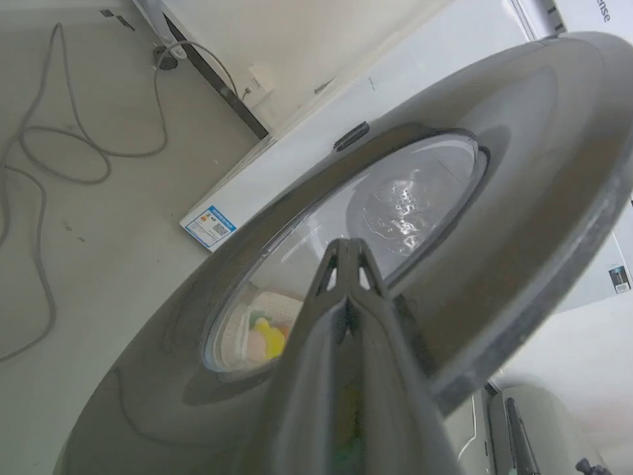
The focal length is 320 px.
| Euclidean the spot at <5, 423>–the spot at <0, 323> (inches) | 5.3 |
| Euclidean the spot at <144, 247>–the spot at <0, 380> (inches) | 11.5 |
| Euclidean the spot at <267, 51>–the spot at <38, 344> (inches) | 34.1 |
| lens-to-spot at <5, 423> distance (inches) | 17.9 |
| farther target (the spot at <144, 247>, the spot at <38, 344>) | spot at <144, 247> |
